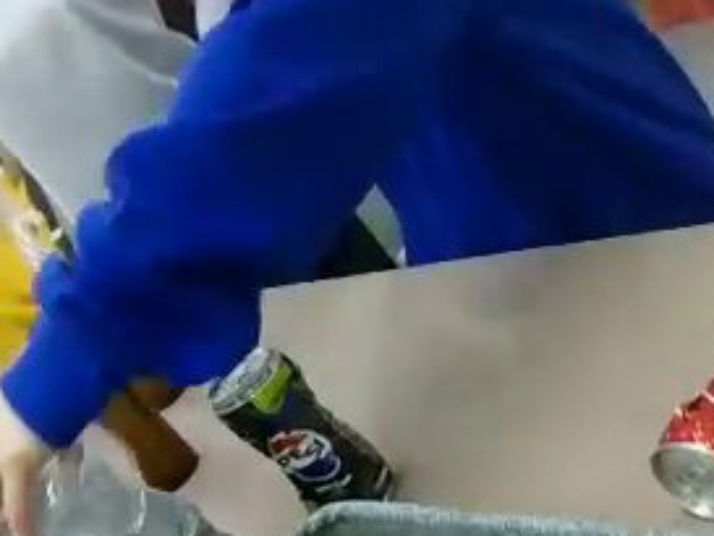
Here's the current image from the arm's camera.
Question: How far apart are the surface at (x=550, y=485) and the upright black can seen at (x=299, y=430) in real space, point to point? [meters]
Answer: 0.161 meters

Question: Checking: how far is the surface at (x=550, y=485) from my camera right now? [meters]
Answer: 0.537 meters

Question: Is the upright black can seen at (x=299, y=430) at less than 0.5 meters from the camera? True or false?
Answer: false

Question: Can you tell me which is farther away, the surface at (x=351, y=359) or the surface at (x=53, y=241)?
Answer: the surface at (x=53, y=241)

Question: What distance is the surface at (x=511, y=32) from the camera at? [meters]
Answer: 0.735 meters

